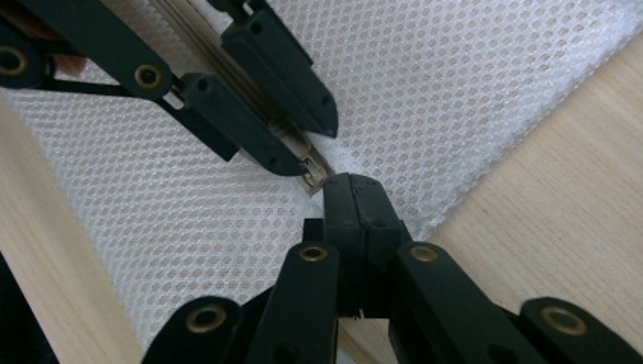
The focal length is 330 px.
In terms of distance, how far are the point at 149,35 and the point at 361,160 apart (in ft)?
0.337

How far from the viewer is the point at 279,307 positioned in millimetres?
48

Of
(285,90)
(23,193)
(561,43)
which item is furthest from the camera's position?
(23,193)

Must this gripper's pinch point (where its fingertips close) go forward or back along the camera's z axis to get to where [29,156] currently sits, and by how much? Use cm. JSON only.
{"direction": "forward", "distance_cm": 2.5}

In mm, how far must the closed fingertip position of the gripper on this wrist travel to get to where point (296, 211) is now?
18

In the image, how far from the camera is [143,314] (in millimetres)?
116

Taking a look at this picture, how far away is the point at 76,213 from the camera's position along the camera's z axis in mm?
129

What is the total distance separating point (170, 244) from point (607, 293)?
142 mm

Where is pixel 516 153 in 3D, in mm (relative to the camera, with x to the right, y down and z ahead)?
(65, -9, 110)

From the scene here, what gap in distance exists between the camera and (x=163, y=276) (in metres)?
0.116

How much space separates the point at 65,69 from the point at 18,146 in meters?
0.100

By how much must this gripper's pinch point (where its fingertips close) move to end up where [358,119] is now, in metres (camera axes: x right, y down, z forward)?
(0.005, -0.029, 0.005)

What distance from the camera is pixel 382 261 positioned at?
0.065 m

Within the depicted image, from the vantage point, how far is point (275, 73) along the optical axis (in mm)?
88

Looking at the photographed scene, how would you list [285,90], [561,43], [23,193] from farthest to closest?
[23,193] > [561,43] > [285,90]

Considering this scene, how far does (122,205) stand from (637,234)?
17.6 centimetres

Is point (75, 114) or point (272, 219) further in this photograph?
point (75, 114)

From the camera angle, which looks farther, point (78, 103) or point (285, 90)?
point (78, 103)

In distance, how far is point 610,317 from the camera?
98 mm

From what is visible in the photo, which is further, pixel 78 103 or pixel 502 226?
pixel 78 103

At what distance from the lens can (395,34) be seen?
0.396ft

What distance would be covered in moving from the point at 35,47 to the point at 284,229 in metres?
0.077

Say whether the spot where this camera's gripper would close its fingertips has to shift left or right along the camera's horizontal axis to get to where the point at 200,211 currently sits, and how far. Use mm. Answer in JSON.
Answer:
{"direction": "left", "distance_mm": 52}

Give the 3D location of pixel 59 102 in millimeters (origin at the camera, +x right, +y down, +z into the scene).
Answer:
(-112, -34, 140)

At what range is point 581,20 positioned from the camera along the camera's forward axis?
0.111m

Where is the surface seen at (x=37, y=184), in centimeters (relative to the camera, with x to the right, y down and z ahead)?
(-11.7, 0.1, 13.4)

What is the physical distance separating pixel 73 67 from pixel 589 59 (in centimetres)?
14.9
